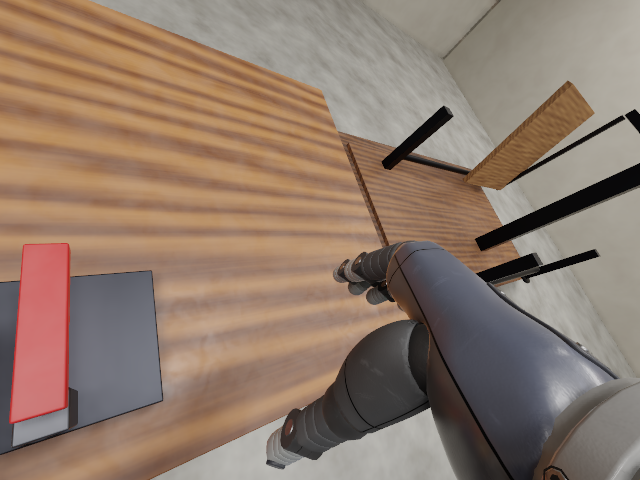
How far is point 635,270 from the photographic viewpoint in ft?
12.213

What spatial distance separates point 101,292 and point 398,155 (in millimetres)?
1969

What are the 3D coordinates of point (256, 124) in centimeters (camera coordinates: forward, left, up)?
(62.5, 14.3, 26.0)

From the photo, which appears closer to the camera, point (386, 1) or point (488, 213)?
point (488, 213)

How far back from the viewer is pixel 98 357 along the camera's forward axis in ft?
0.994

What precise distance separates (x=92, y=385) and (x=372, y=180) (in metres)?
1.834

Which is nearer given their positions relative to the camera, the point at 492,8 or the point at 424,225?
the point at 424,225

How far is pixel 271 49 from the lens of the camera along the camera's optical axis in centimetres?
227.7

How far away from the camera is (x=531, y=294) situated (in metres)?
3.011

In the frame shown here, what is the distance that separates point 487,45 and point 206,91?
645.1cm

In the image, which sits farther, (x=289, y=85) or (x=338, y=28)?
(x=338, y=28)

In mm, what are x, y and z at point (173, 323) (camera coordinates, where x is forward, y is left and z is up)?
(366, 193, -110)

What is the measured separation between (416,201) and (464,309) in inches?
86.60

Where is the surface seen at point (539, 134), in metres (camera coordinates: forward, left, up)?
(2.378, -1.878, 0.903)

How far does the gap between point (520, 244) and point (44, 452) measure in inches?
168.75

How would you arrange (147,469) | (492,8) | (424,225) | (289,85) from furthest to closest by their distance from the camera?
(492,8) → (424,225) → (289,85) → (147,469)

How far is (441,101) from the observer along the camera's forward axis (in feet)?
14.399

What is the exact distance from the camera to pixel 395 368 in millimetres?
89

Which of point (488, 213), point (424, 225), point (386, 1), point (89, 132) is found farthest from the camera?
point (386, 1)

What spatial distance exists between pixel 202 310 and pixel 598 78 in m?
5.958

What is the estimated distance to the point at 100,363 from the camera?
302mm

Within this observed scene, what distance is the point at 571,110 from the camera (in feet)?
7.422

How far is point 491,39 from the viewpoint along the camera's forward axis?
502.5cm
